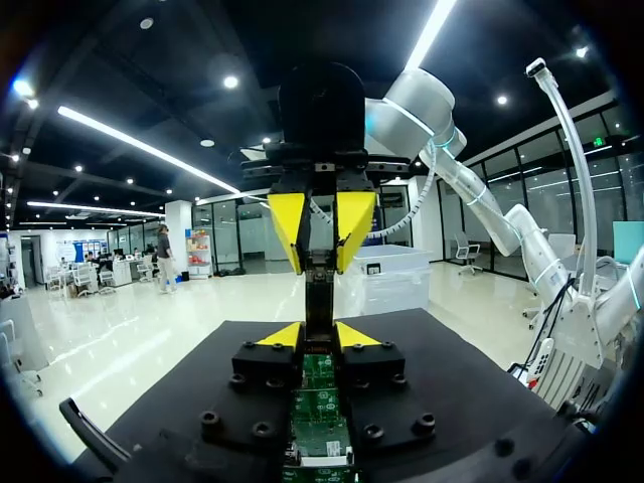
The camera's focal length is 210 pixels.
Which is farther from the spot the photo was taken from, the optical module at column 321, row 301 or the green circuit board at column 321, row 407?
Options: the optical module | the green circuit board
the green circuit board
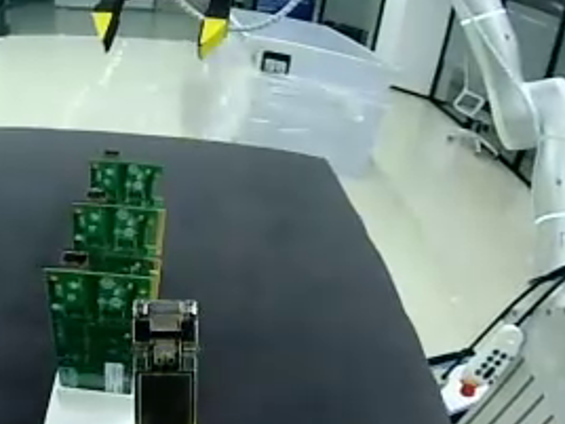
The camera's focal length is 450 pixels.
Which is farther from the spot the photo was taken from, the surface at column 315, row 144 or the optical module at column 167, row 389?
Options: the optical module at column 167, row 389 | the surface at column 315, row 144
the surface at column 315, row 144
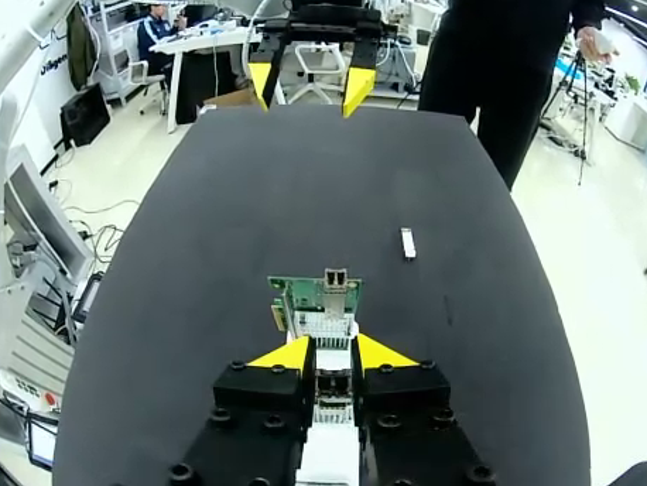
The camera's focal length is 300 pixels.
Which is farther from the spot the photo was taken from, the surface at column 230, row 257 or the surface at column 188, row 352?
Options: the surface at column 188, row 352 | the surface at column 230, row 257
the surface at column 230, row 257
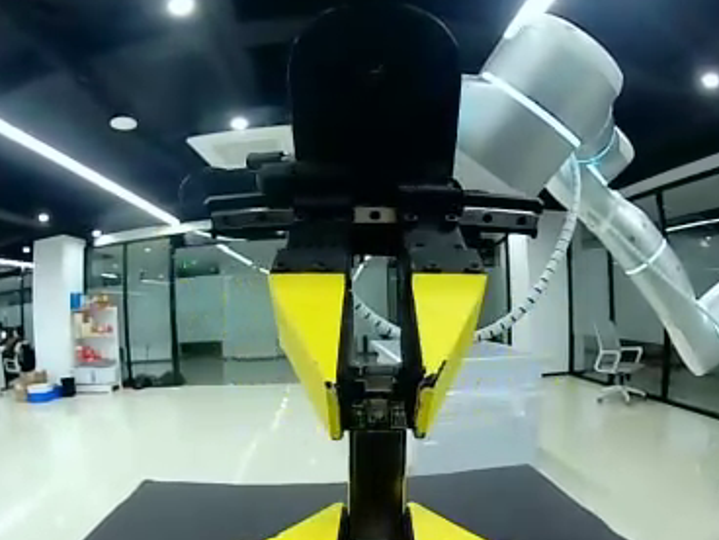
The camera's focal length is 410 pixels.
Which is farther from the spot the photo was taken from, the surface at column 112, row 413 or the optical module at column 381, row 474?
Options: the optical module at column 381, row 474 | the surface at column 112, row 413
the surface at column 112, row 413
